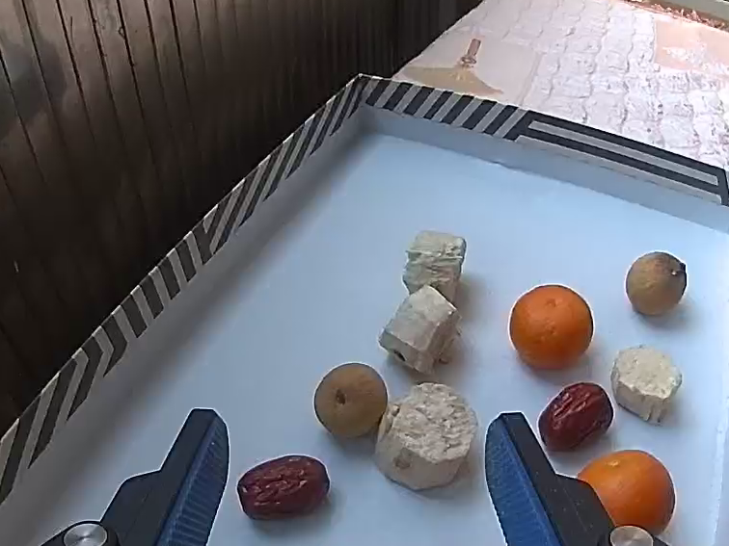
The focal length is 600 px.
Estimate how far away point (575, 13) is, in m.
0.511
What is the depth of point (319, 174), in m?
0.299
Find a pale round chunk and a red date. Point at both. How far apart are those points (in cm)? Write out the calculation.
Pale round chunk: pixel (428, 431), depth ≈ 17.8 cm
Red date: pixel (289, 483), depth ≈ 17.0 cm
Offset across the image ≈ 4.5 cm
Depth offset = 17.8 - 17.0 = 0.8 cm
Distance = √(offset across the image² + depth offset²) = √(4.5² + 0.8²) = 4.6 cm
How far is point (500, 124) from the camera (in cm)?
29.7
